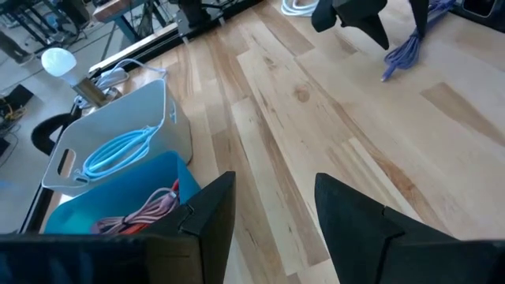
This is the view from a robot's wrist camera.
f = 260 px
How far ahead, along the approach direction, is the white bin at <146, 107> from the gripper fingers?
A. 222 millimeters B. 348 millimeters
B. 348 millimeters
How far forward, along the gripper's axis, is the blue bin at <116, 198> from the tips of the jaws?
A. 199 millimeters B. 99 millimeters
A. 199 millimeters
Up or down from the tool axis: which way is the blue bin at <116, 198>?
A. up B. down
B. down
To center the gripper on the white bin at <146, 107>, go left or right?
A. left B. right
A. left
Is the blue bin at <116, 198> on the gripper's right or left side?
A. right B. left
B. left
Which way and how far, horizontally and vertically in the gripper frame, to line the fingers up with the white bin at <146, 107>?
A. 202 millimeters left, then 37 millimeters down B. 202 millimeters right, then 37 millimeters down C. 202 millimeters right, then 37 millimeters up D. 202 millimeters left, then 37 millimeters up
A. 202 millimeters left, then 37 millimeters down
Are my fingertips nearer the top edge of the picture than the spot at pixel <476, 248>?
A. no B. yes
B. yes
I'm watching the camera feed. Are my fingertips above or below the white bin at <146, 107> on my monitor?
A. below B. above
A. below
